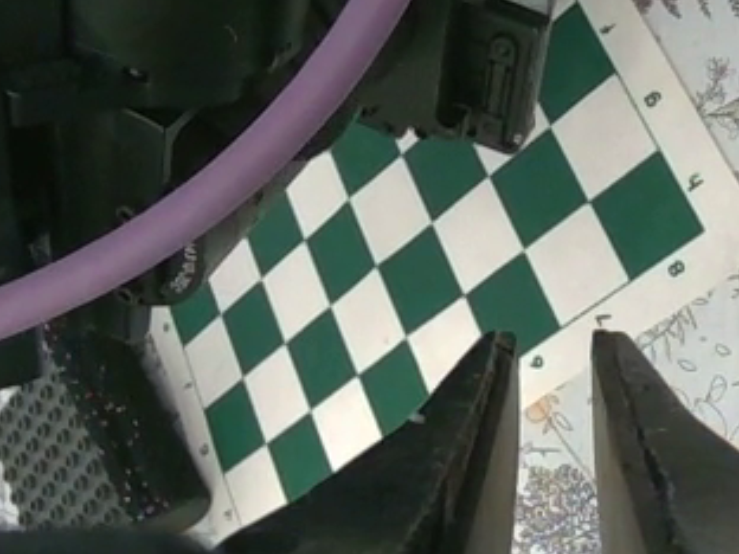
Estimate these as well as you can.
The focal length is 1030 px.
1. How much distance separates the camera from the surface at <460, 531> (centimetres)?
9.2cm
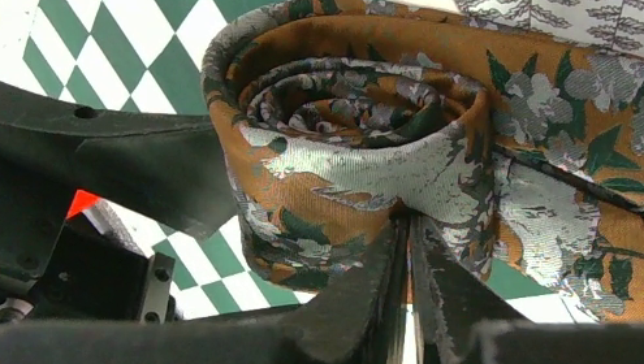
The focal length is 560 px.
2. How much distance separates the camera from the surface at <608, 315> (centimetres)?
14.2cm
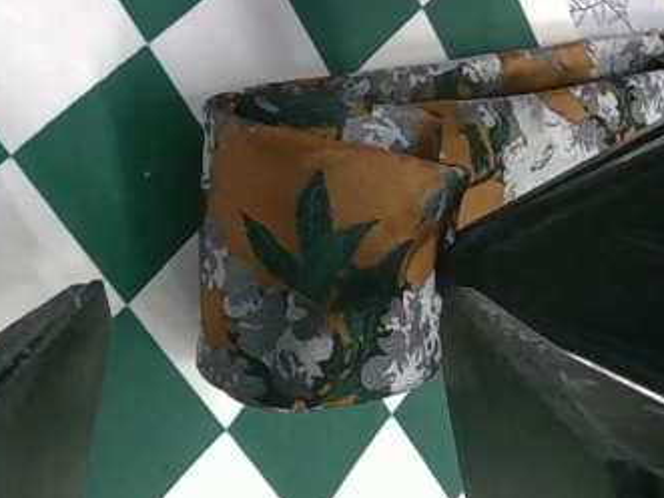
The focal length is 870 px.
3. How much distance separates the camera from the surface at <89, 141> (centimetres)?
16.3cm
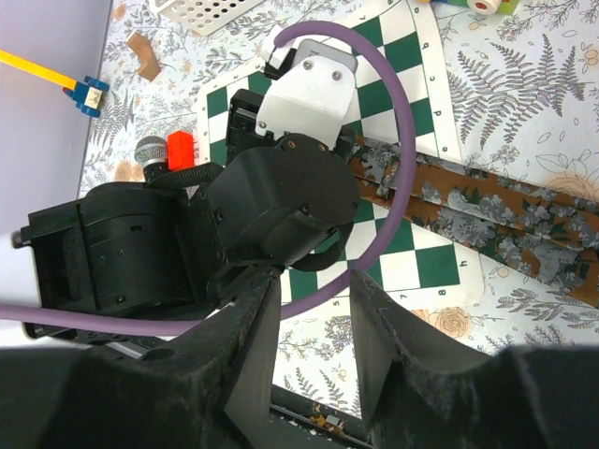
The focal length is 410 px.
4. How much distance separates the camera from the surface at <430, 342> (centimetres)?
8.0cm
